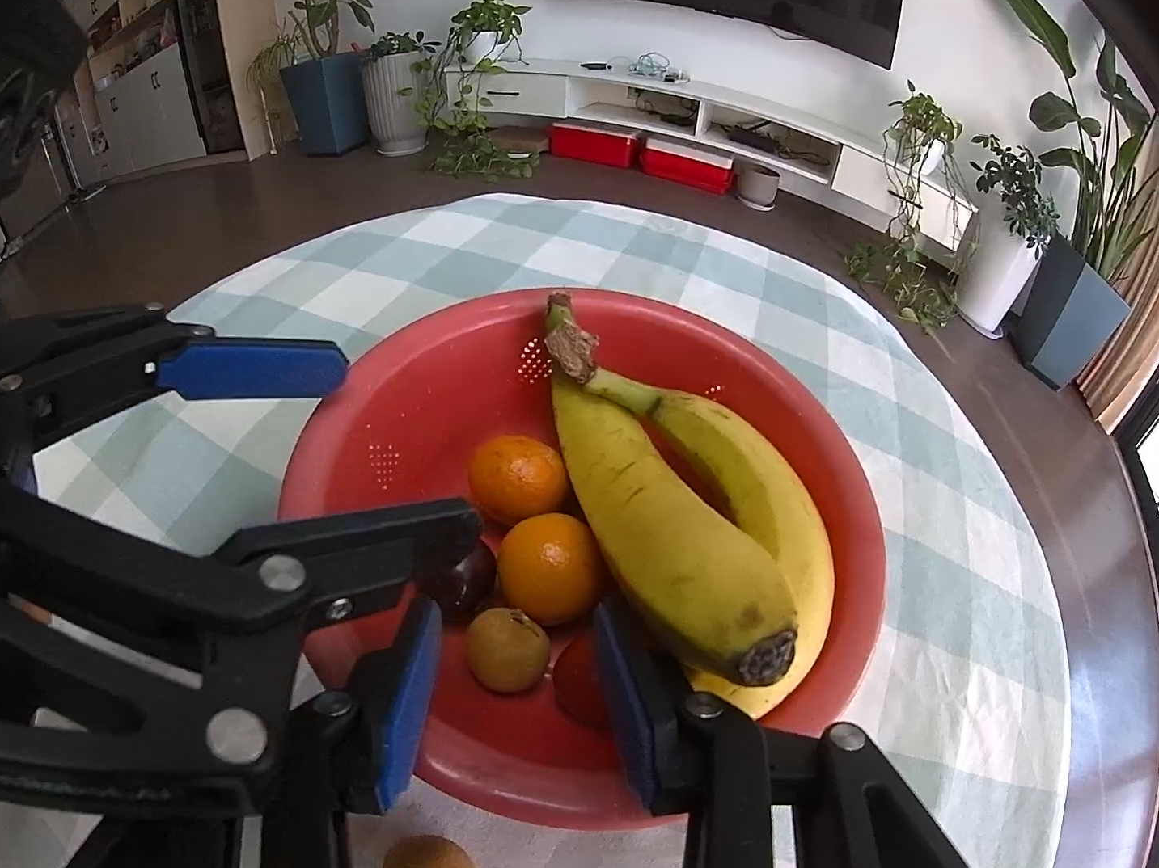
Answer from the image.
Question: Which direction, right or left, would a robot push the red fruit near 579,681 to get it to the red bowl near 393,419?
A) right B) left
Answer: B

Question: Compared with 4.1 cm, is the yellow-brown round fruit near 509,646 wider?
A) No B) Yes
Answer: A

